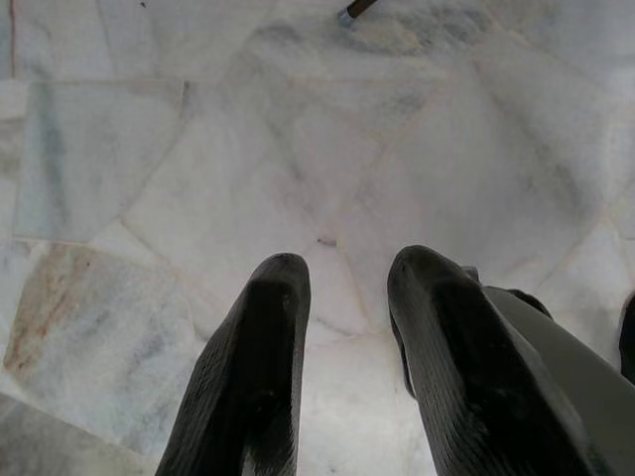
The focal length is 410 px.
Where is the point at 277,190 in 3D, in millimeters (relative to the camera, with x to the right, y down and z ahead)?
(-76, -81, 703)

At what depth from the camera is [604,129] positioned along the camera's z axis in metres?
0.608

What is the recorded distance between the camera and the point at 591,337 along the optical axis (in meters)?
0.591

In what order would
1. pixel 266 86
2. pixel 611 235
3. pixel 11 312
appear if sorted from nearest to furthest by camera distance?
pixel 611 235, pixel 266 86, pixel 11 312

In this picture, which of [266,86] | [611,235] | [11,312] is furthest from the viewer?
[11,312]

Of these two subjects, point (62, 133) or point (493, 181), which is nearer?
point (493, 181)

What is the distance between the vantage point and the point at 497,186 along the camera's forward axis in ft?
2.065

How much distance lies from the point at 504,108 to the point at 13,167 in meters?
0.965

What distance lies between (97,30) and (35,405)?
767 mm

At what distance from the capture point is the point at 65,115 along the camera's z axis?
834 millimetres

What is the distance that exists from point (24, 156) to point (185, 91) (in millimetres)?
393

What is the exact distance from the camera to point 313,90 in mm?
698

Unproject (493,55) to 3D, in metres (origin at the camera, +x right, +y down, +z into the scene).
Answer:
(0.276, -0.292, 0.641)

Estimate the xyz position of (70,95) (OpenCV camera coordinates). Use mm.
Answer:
(-521, -296, 836)

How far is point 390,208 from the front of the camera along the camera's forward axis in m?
0.659

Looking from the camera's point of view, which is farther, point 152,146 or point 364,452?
point 152,146

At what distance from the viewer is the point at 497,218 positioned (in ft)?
2.056

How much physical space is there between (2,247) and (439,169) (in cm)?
87.9

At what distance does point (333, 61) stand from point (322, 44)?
39 millimetres

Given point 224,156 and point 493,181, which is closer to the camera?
point 493,181

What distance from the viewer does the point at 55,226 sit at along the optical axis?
31.81 inches

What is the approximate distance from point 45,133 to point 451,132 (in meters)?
0.814

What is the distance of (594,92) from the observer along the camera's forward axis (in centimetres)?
61.4
